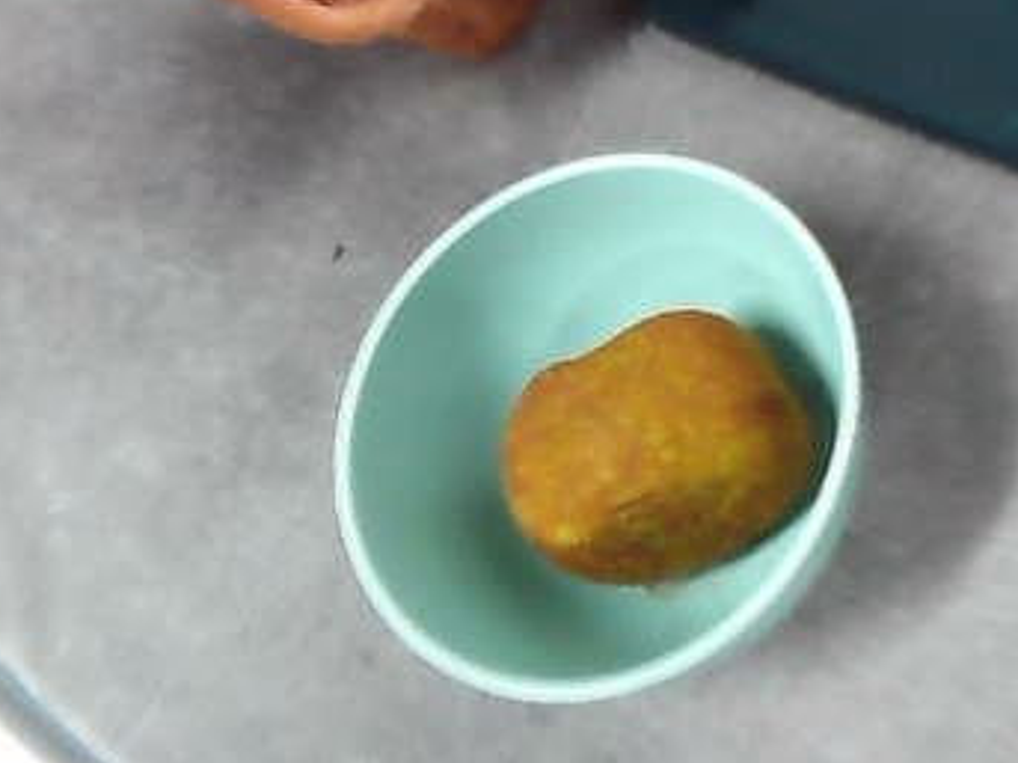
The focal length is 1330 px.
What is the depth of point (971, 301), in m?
0.32
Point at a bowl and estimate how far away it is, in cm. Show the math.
Position in the image: (601, 241)
Endpoints: (598, 158), (598, 699)
Size in pixels = 699 - 158 = 541 px
Physical size ≈ 11.9 cm
Depth = focal length × physical size / size in pixels = 1330 × 11.9 / 541 = 29.3 cm
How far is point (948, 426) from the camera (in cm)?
30.9
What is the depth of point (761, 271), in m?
0.30
